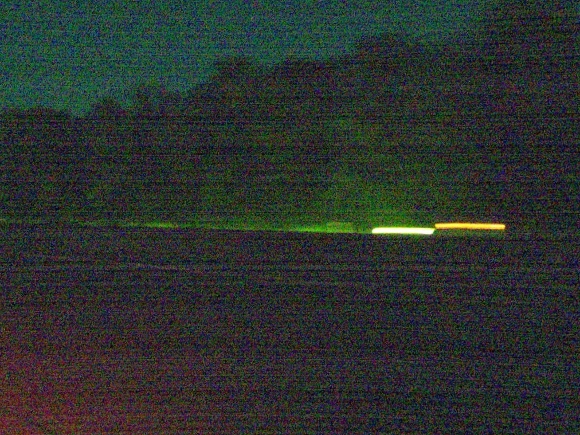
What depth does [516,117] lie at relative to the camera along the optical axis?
34.7 metres

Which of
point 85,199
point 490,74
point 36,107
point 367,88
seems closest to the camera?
point 490,74

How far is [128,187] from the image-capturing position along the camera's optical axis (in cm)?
5120

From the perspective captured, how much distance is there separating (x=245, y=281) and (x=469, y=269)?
4.12 m

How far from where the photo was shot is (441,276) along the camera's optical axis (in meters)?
11.1

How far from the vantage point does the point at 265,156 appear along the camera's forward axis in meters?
42.0

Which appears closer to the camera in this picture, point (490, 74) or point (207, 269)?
point (207, 269)

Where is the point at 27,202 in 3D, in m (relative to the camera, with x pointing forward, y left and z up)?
(62.53, 29.87, 1.71)

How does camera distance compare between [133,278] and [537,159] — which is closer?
[133,278]

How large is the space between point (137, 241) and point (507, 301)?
36.4 ft

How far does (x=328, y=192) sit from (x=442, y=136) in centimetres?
769

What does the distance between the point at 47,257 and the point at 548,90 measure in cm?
2968

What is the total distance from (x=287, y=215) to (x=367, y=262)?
28383 millimetres

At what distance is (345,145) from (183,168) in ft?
54.1

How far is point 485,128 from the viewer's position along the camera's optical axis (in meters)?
32.4

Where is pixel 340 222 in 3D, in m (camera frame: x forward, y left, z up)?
(37.80, -3.17, -0.31)

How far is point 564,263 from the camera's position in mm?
10105

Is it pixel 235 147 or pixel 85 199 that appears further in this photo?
pixel 85 199

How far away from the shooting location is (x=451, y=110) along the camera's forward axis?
3221 centimetres

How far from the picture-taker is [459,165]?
3229cm

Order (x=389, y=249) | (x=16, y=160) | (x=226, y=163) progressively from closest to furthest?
(x=389, y=249)
(x=226, y=163)
(x=16, y=160)

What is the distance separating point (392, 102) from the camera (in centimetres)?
3644

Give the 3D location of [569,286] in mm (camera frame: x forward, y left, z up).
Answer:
(9877, -4538, -1092)
